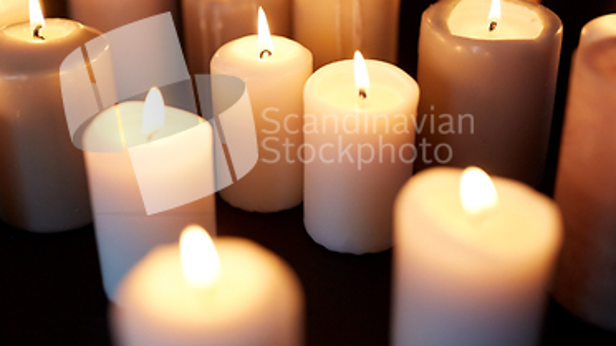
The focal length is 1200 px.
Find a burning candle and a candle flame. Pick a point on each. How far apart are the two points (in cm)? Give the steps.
Burning candle: pixel (469, 273), depth ~ 45.7 cm
Candle flame: pixel (199, 257), depth ~ 45.1 cm
Difference across the image ~ 10.3 cm
Depth difference = 45.7 - 45.1 = 0.6 cm
Distance = sqrt(difference across the image**2 + depth difference**2) = sqrt(10.3**2 + 0.6**2) = 10.3 cm
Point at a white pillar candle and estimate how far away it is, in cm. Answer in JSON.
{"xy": [32, 123], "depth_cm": 58.1}
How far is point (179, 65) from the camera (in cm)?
71.4
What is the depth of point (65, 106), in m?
0.58
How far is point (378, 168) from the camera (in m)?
0.56
